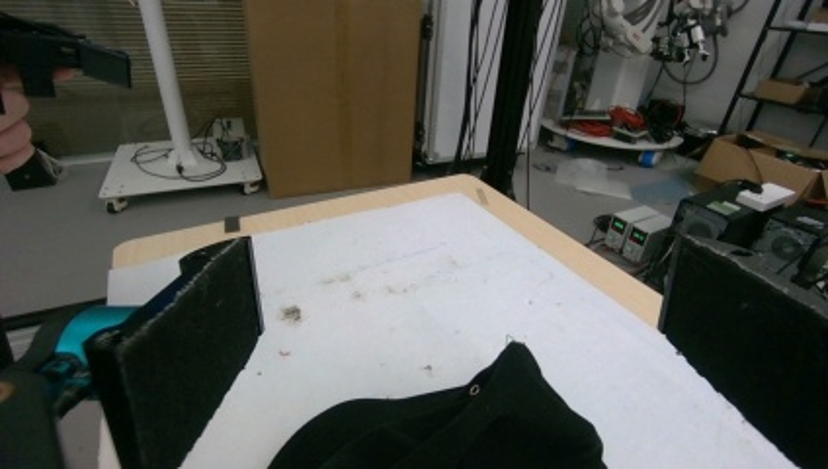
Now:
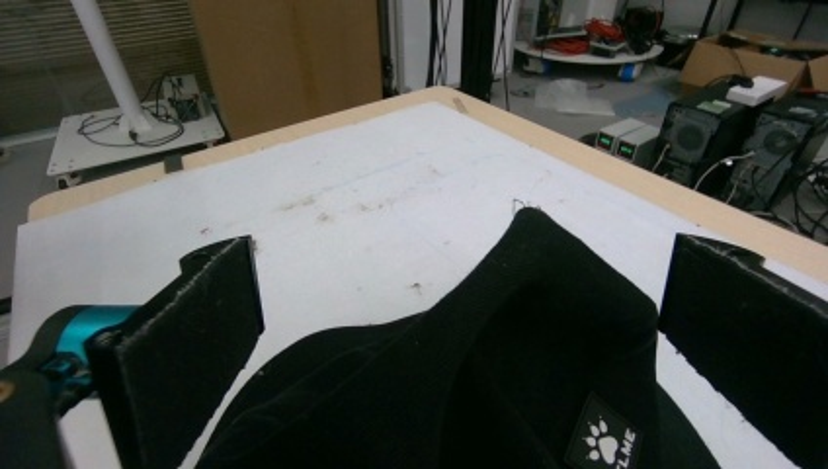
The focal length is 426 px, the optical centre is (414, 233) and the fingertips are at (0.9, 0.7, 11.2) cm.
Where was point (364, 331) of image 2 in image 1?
[382, 405]
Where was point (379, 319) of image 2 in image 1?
[396, 394]
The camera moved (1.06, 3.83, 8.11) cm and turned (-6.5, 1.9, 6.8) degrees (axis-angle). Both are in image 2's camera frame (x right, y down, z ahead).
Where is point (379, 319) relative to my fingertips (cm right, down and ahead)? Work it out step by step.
Match in image 1: (396, 394)
Lens distortion: small
With the camera's turn undone = (396, 394) rotated by (6.5, -1.9, -6.8) degrees = (398, 343)
Shift in y = 343 − 319 = 24 px
Pixels from centre = 343 − 233 = 110 px
Depth = (focal length × move down − pixels from centre × move ahead) ÷ shift = (426 × 3.83 − 110 × 8.11) ÷ 24 = (1631.58 − 892.1) ÷ 24 = 739.48 ÷ 24 = 30.8 cm
Right of the camera = (x − centre x) × depth ÷ focal length = (379 − 414) × 30.8 ÷ 426 = -2.5 cm
Down from the camera = (y − centre y) × depth ÷ focal length = (319 − 233) × 30.8 ÷ 426 = 6.2 cm
From the fingertips = (right, down, depth) − fingertips = (-2.5, 6.2, 30.8) − (0.9, 0.7, 11.2) = (-3.4, 5.5, 19.6) cm
Between the fingers? no
